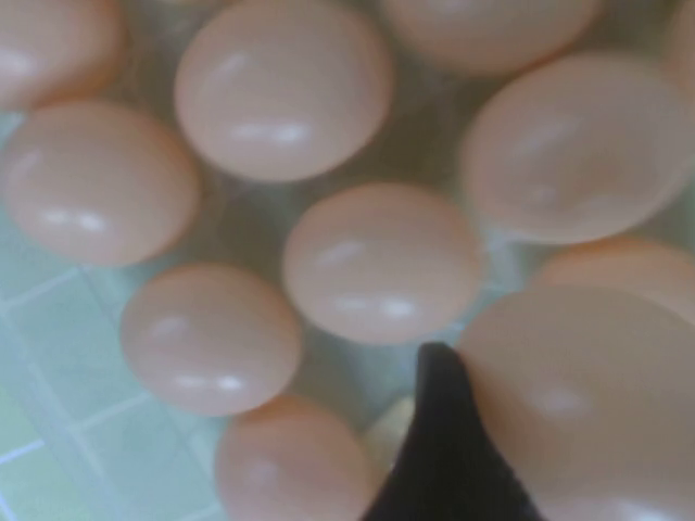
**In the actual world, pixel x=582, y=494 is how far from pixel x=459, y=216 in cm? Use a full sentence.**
Pixel x=582, y=494 and pixel x=459, y=216 sit about 8.7 cm from each other.

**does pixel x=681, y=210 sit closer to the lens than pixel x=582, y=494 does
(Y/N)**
N

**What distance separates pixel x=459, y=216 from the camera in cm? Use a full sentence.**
Relative to the camera, pixel x=459, y=216 sits at a depth of 17.2 cm.

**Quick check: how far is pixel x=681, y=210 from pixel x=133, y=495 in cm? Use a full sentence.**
distance from pixel x=681, y=210 to pixel x=133, y=495 is roughly 20.7 cm

